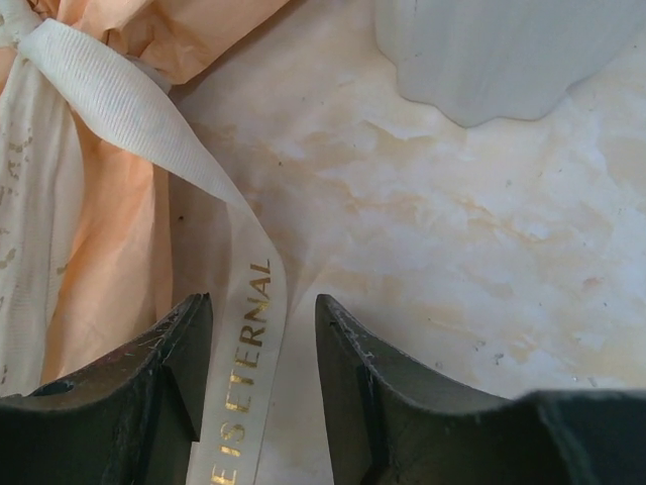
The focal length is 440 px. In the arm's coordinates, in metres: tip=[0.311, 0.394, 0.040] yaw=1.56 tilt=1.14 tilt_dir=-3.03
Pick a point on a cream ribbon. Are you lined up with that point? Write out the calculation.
Cream ribbon: at (71, 75)
Going straight down, the gripper lands at: (275, 312)
Gap right in the image ≈ -0.038 m
Gap up in the image ≈ 0.057 m
Image right, in the arm's axes = (cos(yaw), sin(yaw)) = (cos(1.56), sin(1.56)) = (0.011, 1.000)
Image up, in the arm's axes = (-sin(yaw), cos(yaw)) = (-1.000, 0.011)
Move = gap right × image right + gap up × image up = -0.038 × (0.011, 1.000) + 0.057 × (-1.000, 0.011) = (-0.057, -0.037) m
Target = tip + move = (0.311, 0.394) + (-0.057, -0.037) = (0.254, 0.357) m
Length of the move = √((-0.057)² + (-0.037)²) = 0.068 m
Lined up (within 0.02 m)? 0.068 ≥ 0.02, so no
